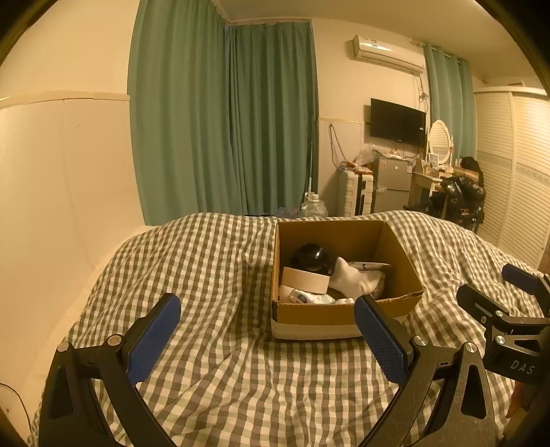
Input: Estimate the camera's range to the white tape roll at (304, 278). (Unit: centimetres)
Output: Estimated at 32.3 cm.
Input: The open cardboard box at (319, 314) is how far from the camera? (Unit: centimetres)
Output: 23.3 cm or so.
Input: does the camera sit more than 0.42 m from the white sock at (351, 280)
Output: no
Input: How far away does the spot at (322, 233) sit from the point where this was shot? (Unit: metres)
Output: Depth: 0.379 m.
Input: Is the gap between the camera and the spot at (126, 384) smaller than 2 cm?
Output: no
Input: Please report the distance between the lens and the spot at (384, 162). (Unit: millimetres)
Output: Around 1729 mm.
